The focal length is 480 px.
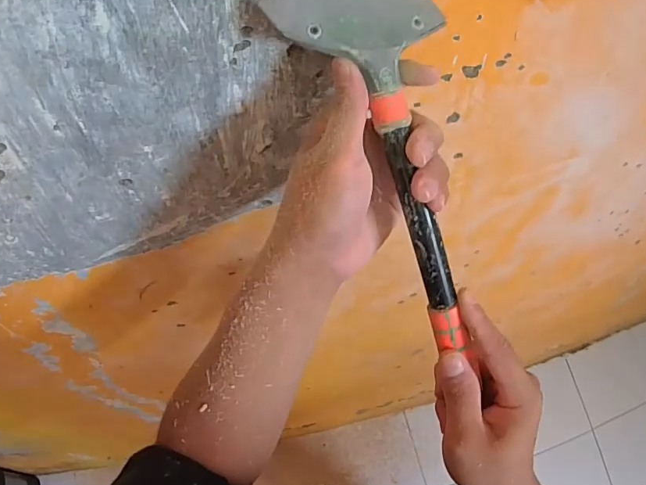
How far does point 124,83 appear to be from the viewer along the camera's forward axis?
0.880ft

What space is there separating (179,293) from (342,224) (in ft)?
1.020

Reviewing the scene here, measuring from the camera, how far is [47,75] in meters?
0.244

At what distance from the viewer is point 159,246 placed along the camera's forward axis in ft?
1.402

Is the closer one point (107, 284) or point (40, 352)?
point (107, 284)

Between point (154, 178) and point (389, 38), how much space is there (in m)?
0.204

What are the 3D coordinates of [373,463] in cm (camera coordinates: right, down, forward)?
(15.7, 72.1, 144.9)

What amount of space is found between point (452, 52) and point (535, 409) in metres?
0.249

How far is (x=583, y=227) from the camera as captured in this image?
2.110ft

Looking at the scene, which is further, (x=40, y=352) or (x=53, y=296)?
(x=40, y=352)

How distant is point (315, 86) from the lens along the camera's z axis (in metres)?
0.311

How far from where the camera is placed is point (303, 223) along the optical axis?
270 millimetres

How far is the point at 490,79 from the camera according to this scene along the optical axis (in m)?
0.337

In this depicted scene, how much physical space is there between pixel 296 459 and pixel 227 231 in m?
1.221

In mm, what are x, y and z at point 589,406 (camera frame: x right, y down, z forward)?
(925, 587, 1434)

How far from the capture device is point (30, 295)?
0.449 metres

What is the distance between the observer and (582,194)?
1.807ft

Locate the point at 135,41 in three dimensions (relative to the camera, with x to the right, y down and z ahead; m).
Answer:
(-0.109, -0.114, 0.245)

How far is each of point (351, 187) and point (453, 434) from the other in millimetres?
174

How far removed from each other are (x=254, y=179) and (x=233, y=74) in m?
0.108
